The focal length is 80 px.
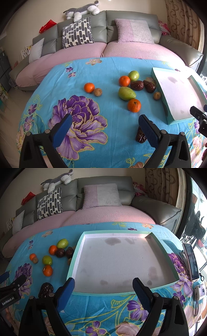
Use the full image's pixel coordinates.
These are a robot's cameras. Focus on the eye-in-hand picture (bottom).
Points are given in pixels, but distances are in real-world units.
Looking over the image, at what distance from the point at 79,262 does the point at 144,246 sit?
238mm

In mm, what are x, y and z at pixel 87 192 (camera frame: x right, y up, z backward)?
(-168, 704, -644)

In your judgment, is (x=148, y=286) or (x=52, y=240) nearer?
(x=148, y=286)

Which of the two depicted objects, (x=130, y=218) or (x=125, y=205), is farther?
(x=125, y=205)

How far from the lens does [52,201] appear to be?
2.063 ft

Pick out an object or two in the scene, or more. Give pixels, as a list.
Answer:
- phone (191, 261)

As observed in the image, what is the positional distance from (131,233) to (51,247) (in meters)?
0.325

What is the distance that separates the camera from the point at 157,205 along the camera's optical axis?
17.90 inches

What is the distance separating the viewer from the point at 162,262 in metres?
0.211

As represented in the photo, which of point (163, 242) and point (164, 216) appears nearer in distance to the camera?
point (163, 242)

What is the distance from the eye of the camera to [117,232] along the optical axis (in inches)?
11.81

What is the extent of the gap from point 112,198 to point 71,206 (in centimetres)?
53.4

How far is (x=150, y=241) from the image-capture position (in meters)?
0.286

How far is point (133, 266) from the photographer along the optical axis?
0.212 m

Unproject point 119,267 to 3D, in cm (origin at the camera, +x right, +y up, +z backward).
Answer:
(4.6, -3.1, -21.3)

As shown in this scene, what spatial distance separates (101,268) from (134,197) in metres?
1.065

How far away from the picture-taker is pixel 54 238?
343 millimetres

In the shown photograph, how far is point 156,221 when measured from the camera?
46.7cm
